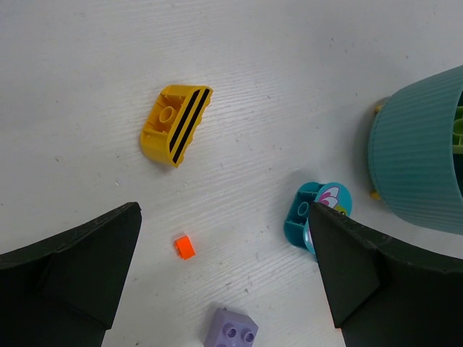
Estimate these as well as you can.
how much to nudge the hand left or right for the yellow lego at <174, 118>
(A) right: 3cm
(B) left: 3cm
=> B
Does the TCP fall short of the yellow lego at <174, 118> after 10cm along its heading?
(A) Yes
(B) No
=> B
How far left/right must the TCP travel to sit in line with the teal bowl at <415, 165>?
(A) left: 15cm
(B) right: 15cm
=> B
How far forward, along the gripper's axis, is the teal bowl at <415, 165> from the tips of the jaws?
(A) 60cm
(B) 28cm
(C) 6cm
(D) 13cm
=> C
